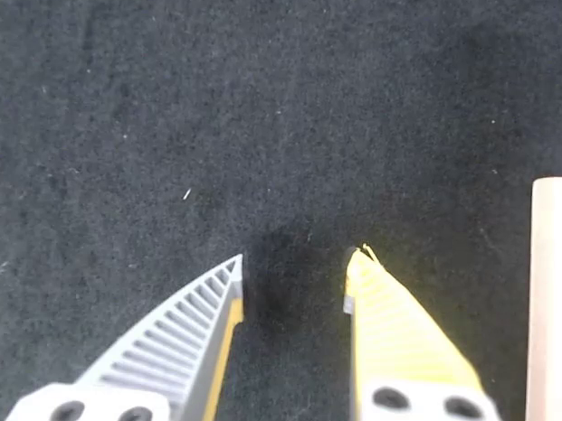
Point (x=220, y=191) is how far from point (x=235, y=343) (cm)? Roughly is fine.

5 centimeters.

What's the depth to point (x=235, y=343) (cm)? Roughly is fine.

14 centimeters.

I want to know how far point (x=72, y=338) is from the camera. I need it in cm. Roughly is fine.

13 centimeters.

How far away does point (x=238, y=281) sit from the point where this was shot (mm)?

111 millimeters.

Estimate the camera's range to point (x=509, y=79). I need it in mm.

145 millimeters.

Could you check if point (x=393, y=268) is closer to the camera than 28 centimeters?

Yes.

